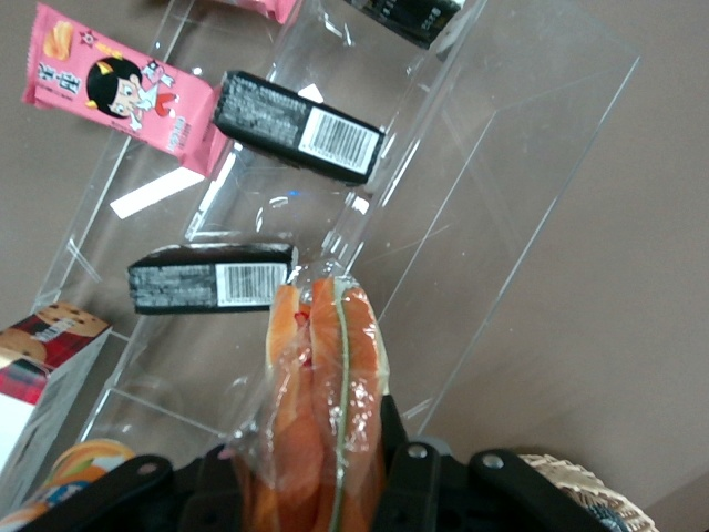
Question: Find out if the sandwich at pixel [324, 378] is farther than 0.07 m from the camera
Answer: Yes

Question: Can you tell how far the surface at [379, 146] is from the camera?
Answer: 0.196 m

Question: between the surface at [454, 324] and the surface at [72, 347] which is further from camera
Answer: The surface at [454, 324]

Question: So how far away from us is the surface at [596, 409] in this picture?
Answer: 0.397 m

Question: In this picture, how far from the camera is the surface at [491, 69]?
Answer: 0.331 m

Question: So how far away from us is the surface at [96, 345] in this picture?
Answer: 0.296 m

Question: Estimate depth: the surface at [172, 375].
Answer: 0.348 m

